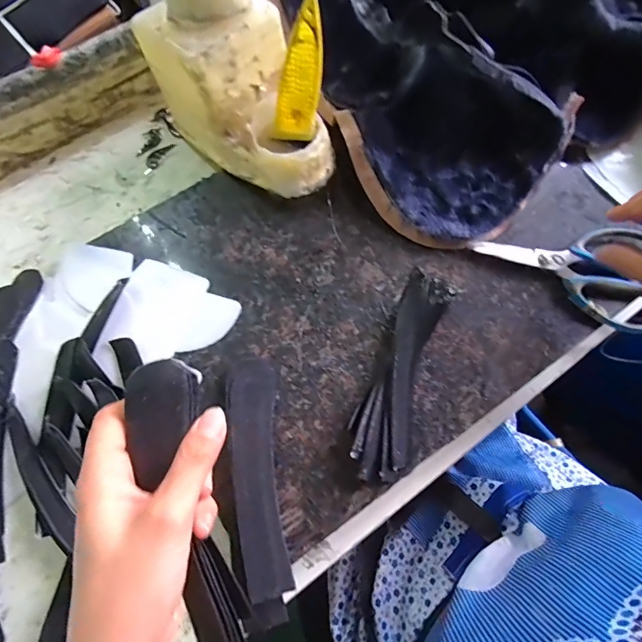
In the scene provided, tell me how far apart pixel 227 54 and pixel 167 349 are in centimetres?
26.4

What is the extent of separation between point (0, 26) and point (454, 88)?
3.732 ft

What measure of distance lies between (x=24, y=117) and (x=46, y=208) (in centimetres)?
9.8

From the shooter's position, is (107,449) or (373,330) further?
(373,330)

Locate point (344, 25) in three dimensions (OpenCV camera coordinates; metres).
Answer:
(0.027, -0.340, 0.469)

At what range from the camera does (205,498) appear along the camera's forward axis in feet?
0.771

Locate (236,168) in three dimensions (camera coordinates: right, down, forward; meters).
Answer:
(-0.086, -0.155, 0.417)

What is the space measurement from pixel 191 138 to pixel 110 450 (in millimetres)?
359

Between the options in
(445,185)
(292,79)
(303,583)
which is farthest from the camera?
(445,185)

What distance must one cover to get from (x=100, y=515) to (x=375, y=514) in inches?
9.12

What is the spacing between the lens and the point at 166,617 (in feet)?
0.625

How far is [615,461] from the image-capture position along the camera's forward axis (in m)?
0.810

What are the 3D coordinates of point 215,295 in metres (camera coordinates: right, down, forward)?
(-0.101, -0.025, 0.392)

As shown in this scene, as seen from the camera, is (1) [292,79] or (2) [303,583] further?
(1) [292,79]

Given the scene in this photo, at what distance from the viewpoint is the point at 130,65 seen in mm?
463

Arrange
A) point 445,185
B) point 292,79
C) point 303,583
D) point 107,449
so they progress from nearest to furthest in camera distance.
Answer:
1. point 107,449
2. point 303,583
3. point 292,79
4. point 445,185

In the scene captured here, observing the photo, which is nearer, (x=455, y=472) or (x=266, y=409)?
(x=266, y=409)

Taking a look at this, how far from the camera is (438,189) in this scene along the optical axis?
0.401 meters

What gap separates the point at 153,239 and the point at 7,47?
98.5 cm

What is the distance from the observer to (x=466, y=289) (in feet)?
1.281

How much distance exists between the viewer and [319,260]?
0.404 m

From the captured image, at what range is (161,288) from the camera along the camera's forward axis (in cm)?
39.3

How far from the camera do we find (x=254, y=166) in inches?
15.61
